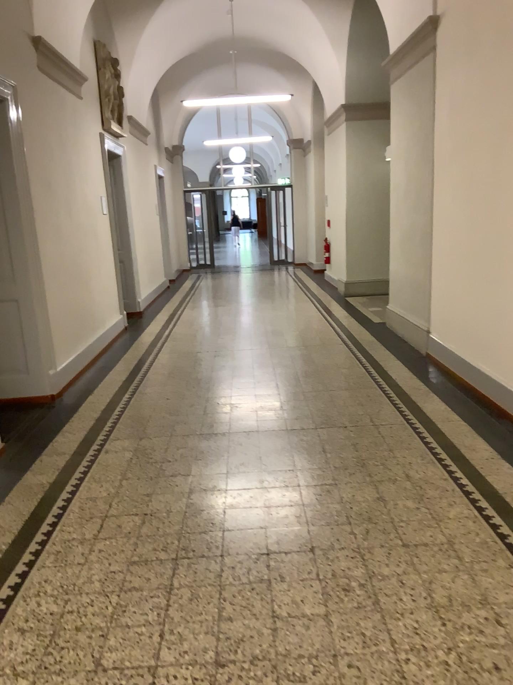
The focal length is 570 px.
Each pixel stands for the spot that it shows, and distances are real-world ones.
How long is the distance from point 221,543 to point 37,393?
2.73m

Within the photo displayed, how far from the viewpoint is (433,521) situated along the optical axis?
2.67 m

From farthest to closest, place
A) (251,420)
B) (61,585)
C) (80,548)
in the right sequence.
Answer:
(251,420) > (80,548) > (61,585)

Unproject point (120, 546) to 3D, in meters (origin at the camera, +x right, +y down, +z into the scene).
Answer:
(-0.63, 0.93, 2.60)

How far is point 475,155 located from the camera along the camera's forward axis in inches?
164

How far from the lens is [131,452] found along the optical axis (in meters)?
3.63

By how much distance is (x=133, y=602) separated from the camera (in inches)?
87.1

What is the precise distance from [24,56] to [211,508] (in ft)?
12.5

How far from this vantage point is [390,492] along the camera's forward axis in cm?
297

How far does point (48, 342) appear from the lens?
4746mm

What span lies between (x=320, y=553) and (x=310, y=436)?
1330mm

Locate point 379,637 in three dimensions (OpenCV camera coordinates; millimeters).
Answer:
(423, 1028, 1979)

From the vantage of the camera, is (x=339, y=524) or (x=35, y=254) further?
(x=35, y=254)

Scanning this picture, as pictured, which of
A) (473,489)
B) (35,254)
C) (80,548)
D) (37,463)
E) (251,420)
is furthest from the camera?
(35,254)

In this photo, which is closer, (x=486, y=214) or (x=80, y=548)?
(x=80, y=548)

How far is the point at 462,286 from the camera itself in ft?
14.9

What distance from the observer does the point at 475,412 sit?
4.01 metres

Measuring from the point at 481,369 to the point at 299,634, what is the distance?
298 cm

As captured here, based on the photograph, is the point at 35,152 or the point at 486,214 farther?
the point at 35,152

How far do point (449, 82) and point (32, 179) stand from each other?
3.35m

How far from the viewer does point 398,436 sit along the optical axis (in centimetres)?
368

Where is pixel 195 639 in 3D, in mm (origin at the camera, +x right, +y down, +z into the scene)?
(-220, 1053, 2008)

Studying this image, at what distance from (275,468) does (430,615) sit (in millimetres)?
1379
